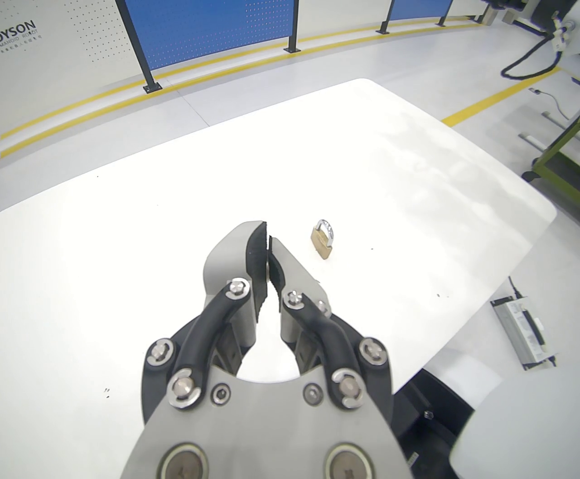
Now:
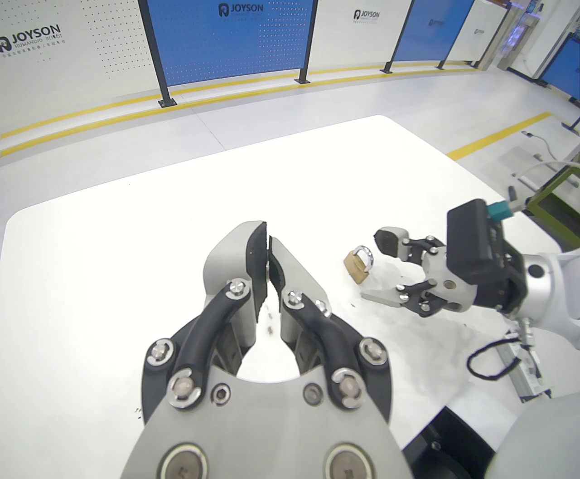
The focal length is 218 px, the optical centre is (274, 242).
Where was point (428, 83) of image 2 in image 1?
[428, 42]
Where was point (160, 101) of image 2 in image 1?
[145, 87]
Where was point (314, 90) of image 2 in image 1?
[305, 58]
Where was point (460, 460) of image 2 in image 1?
[450, 427]
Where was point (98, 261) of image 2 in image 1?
[73, 253]
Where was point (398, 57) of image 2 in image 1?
[395, 16]
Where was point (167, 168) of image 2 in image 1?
[137, 156]
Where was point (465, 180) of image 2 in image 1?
[450, 143]
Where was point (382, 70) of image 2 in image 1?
[378, 30]
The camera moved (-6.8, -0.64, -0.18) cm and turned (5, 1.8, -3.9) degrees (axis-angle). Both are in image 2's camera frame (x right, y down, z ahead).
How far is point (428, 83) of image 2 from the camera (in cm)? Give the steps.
Same point in image 1: (428, 42)
Lens distortion: too large to triangulate
Depth ~ 271.3 cm
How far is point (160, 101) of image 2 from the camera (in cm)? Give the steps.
Same point in image 1: (145, 87)
Lens distortion: too large to triangulate
Depth ~ 183.0 cm
